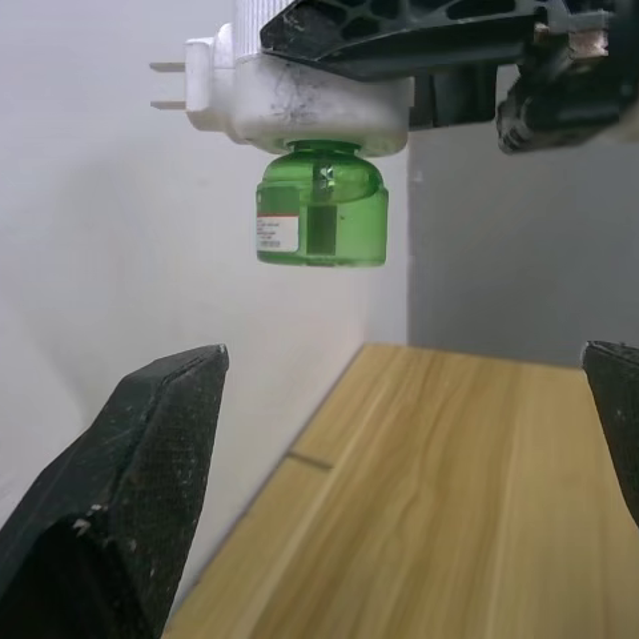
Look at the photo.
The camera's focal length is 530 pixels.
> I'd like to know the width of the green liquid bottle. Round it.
4 cm
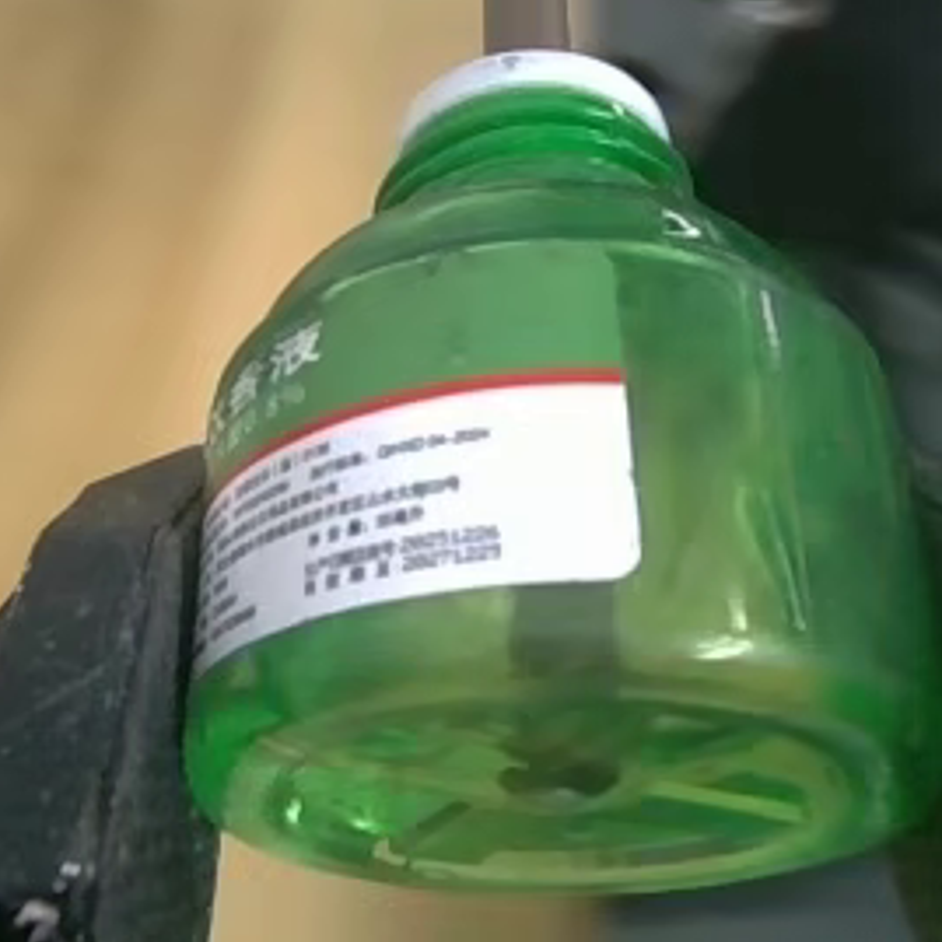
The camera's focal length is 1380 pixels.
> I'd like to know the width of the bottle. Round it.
4 cm
